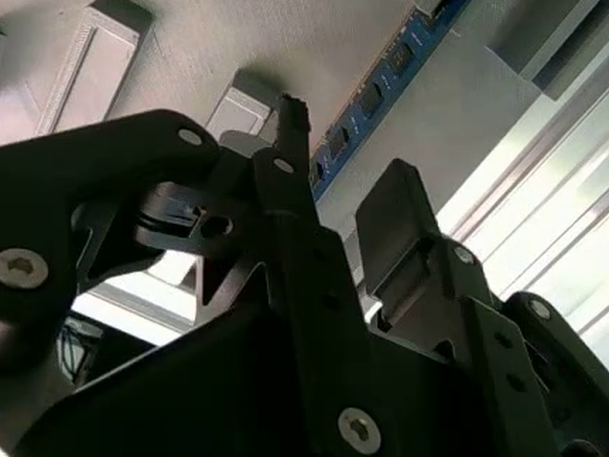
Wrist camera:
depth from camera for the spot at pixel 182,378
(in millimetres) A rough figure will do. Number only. 70
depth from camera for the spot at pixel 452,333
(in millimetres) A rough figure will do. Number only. 101
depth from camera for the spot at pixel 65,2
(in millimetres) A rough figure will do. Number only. 166
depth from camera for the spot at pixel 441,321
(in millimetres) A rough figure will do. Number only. 107
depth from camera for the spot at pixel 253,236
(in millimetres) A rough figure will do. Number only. 103
